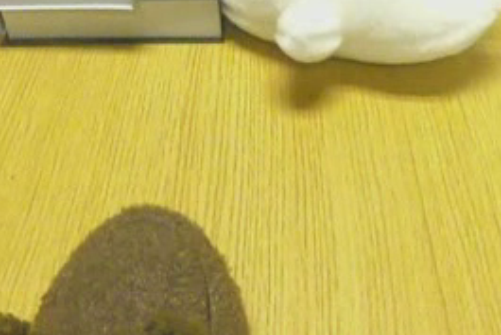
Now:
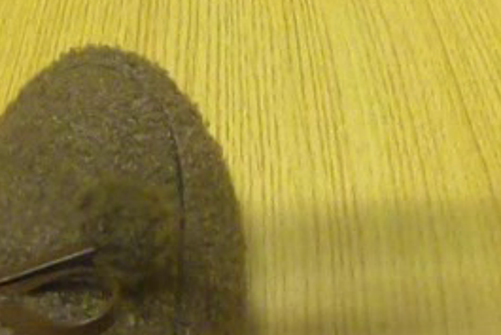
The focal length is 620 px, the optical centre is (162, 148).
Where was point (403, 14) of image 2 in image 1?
[393, 175]
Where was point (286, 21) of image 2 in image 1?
[297, 178]
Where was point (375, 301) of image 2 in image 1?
out of view
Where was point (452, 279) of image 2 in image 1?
out of view
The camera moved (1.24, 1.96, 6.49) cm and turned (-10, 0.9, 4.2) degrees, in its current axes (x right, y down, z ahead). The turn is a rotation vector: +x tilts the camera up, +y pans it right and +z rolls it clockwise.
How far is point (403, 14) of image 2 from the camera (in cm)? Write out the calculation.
Match in image 1: (393, 175)
Lens distortion: too large to triangulate
Depth by eye ≈ 25.3 cm
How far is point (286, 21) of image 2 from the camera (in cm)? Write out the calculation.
Match in image 1: (297, 178)
Lens distortion: too large to triangulate
Depth by eye ≈ 26.1 cm
